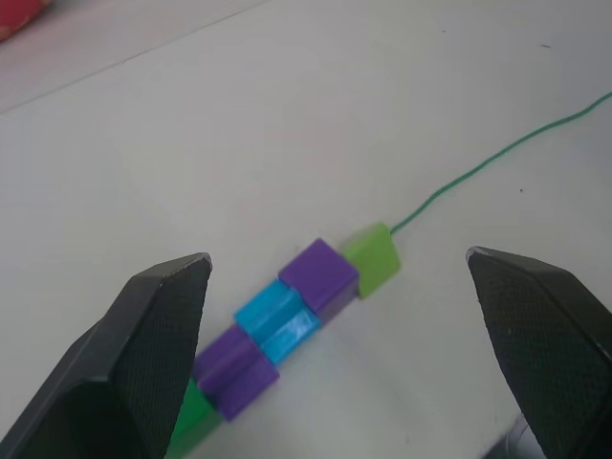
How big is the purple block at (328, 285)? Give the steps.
Physical span ~ 3.3 cm
Edges: (299, 255), (346, 303)
Span in the image = sqrt((346 - 299)**2 + (303 - 255)**2) = 67 px
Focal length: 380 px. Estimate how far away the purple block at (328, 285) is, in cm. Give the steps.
Depth = focal length * physical span / span in the image = 380 * 3.3 / 67 = 18.7 cm
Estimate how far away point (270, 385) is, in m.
0.170
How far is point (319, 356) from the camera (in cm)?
18.3
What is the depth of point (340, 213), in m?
0.223
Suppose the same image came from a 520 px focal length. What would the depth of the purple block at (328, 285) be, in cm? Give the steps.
Depth = focal length * physical span / span in the image = 520 * 3.3 / 67 = 25.6 cm
